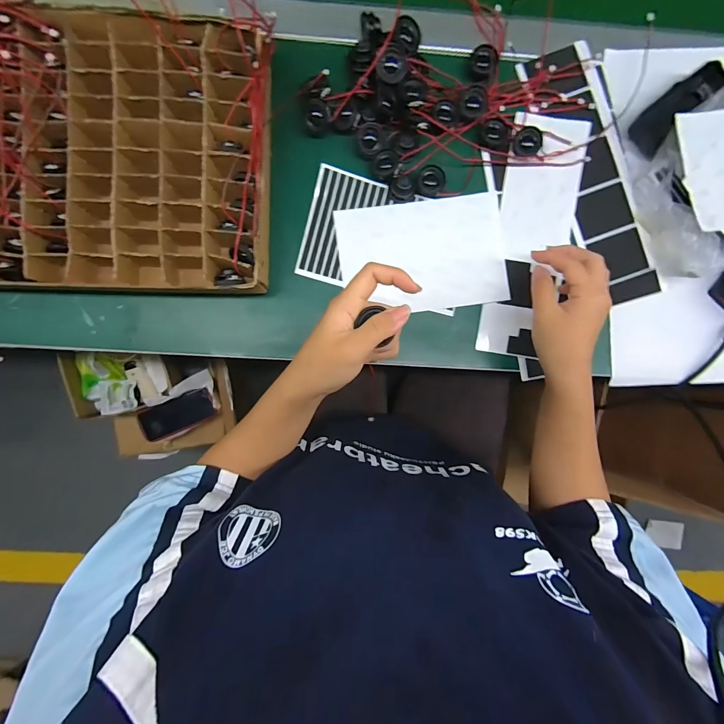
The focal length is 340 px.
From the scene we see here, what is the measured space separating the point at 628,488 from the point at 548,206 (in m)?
0.69

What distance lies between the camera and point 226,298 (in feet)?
1.22

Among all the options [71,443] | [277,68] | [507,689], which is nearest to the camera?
[507,689]

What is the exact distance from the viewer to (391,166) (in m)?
0.36

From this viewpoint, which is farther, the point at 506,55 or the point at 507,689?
the point at 506,55

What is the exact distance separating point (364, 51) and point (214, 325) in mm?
320

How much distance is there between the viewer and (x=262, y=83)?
1.068 ft

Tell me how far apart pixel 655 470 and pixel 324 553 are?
0.77m

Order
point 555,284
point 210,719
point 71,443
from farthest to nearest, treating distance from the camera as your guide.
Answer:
point 71,443 > point 555,284 > point 210,719

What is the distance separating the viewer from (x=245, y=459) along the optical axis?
1.024 ft

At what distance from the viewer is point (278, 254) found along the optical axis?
375 mm

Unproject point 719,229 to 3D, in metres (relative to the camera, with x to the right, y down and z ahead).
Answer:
(0.360, -0.133, 0.344)

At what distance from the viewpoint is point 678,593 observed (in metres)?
0.28

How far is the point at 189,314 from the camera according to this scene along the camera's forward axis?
1.242 ft

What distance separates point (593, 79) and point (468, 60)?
0.466 feet

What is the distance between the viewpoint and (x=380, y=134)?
14.23 inches

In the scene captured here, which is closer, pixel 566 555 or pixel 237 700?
pixel 237 700

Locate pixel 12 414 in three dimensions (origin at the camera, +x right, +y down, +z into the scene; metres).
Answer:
(-1.290, 0.195, 1.257)

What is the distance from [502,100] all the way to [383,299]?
9.90 inches

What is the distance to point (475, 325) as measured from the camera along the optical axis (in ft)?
1.27

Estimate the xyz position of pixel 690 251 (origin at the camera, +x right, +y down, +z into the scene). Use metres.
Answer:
(0.336, -0.113, 0.349)

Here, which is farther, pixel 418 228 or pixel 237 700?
pixel 418 228

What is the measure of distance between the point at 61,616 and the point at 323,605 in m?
0.17
